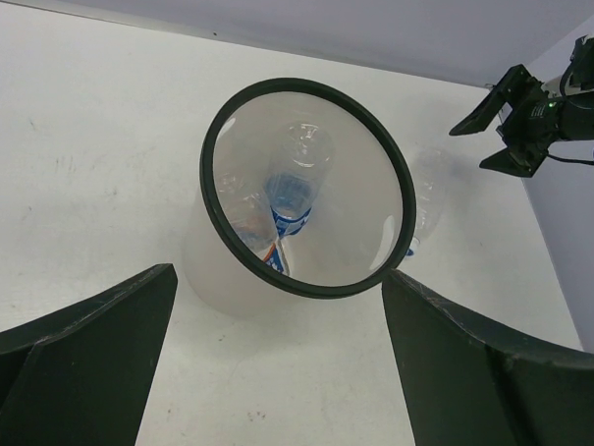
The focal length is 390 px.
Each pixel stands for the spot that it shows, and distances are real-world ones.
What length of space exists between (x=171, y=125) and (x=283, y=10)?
0.987 ft

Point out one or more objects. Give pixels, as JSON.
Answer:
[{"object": "labelled bottle", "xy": [270, 252]}]

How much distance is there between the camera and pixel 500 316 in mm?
692

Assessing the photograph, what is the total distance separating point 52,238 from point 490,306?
2.278ft

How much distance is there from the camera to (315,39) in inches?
29.71

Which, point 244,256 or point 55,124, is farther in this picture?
point 55,124

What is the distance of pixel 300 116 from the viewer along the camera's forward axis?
368 mm

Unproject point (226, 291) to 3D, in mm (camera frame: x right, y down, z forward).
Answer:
(-77, 74, 416)

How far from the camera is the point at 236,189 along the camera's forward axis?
0.379 m

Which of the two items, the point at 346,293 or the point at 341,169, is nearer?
the point at 346,293

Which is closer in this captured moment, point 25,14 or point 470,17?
point 25,14

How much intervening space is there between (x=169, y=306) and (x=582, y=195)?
3.059ft

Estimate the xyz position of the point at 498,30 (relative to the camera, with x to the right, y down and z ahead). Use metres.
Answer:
(0.418, -0.399, 0.809)

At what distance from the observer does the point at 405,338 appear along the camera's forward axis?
4.90 inches

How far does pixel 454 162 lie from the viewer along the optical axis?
0.792 meters

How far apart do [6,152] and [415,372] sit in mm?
540

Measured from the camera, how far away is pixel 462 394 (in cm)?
8.5

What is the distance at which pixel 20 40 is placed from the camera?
523mm
